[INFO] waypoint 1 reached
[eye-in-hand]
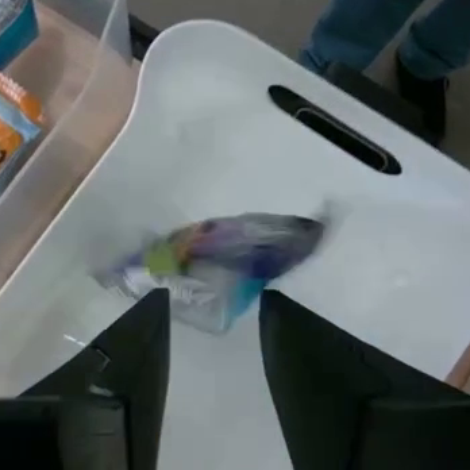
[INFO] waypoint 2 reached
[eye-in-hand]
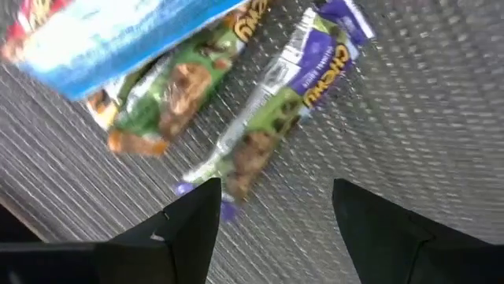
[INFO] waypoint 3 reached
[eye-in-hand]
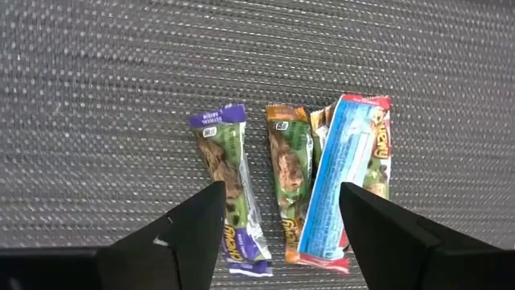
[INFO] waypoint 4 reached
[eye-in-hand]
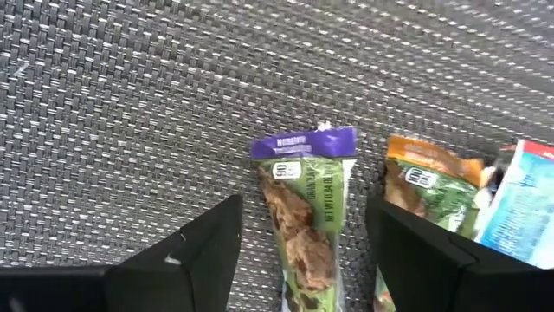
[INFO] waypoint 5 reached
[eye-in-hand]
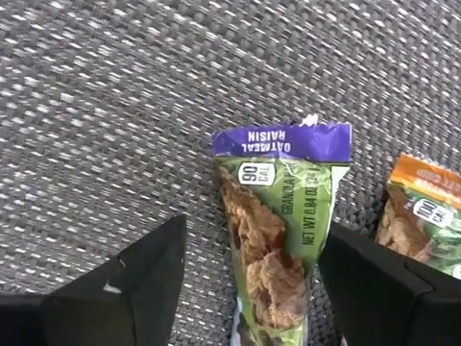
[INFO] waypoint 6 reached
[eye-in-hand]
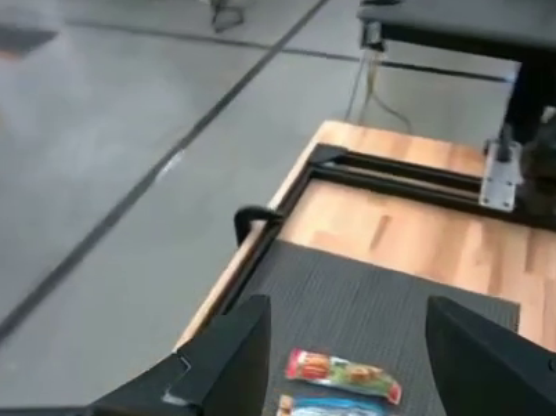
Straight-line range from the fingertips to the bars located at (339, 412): 41.4 cm.
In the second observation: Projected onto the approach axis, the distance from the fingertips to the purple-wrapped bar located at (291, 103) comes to 2.5 cm.
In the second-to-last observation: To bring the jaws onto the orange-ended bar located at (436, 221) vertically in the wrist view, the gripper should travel 0.5 cm up.
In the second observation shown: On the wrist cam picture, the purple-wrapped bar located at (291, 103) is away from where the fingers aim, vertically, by 3.2 cm up.
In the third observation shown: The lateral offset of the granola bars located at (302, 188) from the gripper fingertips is 2.2 cm to the right.
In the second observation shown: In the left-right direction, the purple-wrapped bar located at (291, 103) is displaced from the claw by 0.8 cm to the right.
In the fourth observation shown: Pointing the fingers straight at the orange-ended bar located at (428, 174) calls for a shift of 5.3 cm to the right and 0.9 cm up.
